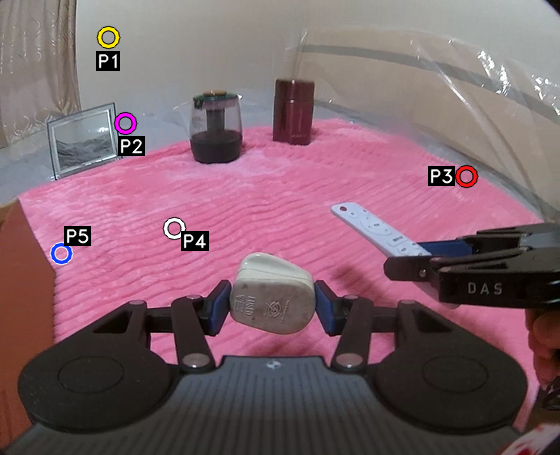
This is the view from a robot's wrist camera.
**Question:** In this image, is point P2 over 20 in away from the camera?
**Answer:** yep

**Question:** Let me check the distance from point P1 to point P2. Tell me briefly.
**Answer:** My estimate is 17.6 in.

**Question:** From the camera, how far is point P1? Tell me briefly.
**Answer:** Approximately 30.1 in.

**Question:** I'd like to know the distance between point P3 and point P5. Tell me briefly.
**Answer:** approx 37.0 in

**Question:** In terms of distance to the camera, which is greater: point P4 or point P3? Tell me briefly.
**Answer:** My answer is point P3.

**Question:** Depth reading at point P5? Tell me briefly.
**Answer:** About 11.9 in from the camera.

